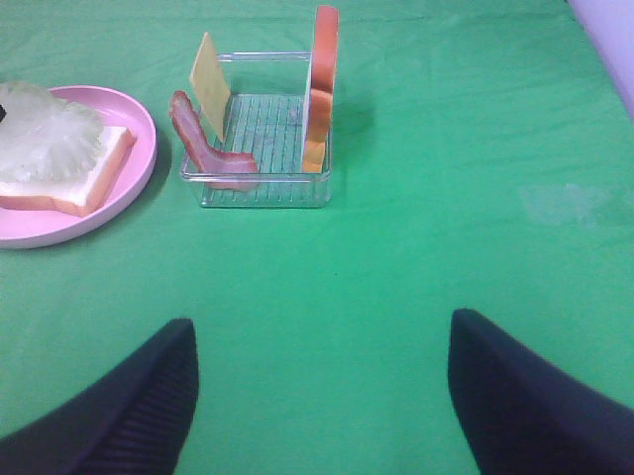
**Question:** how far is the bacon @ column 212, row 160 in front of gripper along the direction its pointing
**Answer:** 362 millimetres

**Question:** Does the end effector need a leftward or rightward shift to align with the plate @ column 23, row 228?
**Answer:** left

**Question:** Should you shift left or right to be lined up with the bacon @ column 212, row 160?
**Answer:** left

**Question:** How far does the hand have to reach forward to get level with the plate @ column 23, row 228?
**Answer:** 321 millimetres

